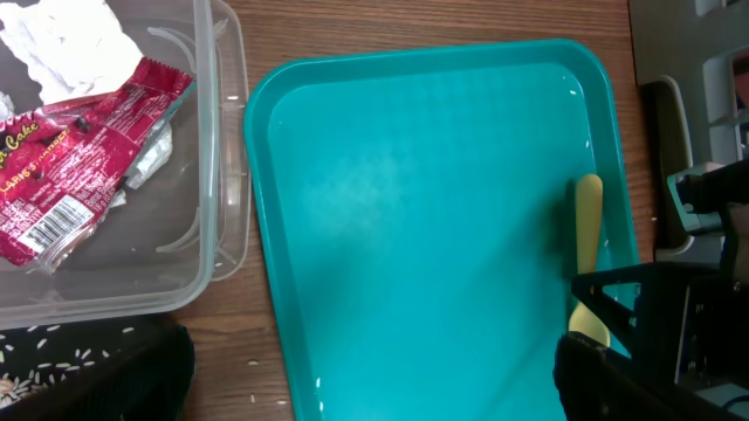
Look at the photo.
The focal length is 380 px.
[request] Check the distance from my fingertips to the red wrapper. In centimeters, please. Number only.
[reply] 20.5
[request] Lateral offset, tool tip to the teal tray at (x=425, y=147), in centimeters? Number only. Positive means left.
[reply] -3.9
